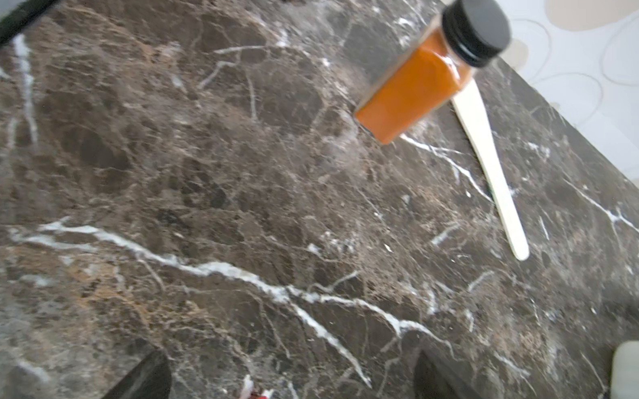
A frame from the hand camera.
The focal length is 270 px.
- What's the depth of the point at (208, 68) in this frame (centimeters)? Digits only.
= 20.5
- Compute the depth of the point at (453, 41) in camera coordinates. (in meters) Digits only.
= 0.177
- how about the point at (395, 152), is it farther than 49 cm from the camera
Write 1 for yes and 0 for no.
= 0
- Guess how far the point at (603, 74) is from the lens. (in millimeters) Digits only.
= 425
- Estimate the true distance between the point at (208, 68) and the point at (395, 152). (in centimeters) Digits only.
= 17.7
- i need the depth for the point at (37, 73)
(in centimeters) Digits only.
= 15.2
